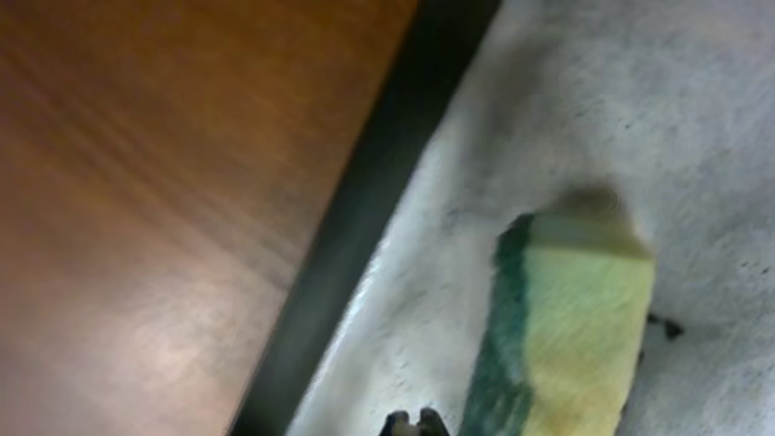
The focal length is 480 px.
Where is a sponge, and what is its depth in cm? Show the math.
Pixel: (572, 285)
Edge pixels: (480, 355), (630, 386)
Apparent size = sqrt((630 - 480)^2 + (386 - 355)^2) = 153 px
Physical size ≈ 3.3 cm
Distance = focal length * physical size / apparent size = 480 * 3.3 / 153 = 10.4 cm
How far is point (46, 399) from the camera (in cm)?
24.0
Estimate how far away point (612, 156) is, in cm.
13.7
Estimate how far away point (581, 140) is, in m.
0.139
